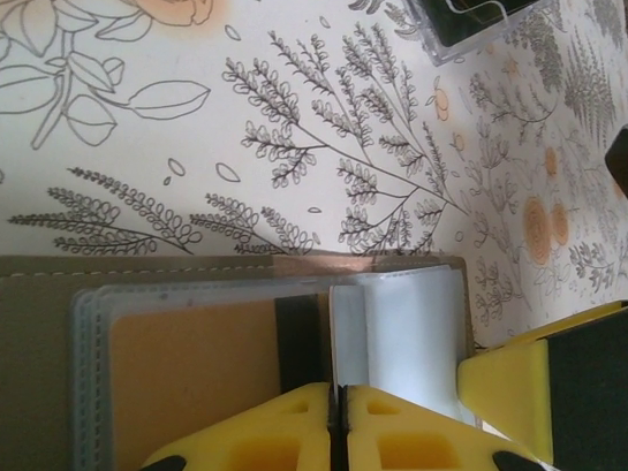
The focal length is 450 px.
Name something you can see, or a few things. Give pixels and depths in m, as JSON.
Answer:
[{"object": "open holder", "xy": [21, 367], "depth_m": 0.075}]

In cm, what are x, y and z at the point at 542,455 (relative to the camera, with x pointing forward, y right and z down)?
(12.6, 6.6, 6.4)

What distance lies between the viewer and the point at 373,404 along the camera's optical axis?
0.079m

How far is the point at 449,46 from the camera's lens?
181mm

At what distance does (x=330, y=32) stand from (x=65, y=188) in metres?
0.095

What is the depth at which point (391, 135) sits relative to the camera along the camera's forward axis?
159 mm

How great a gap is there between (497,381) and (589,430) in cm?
2.9

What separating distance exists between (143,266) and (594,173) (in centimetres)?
35.9

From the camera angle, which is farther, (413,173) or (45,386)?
(413,173)

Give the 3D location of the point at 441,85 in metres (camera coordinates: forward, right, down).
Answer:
(0.188, 0.054, -0.063)

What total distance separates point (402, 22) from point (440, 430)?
0.154 metres

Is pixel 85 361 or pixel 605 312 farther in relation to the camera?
pixel 605 312

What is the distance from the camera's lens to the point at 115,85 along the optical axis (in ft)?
0.307

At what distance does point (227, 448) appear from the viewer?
0.066m

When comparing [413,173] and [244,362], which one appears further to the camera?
[413,173]

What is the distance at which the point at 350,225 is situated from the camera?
13.9cm

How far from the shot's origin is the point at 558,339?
0.128 metres

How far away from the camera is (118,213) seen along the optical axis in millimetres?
91
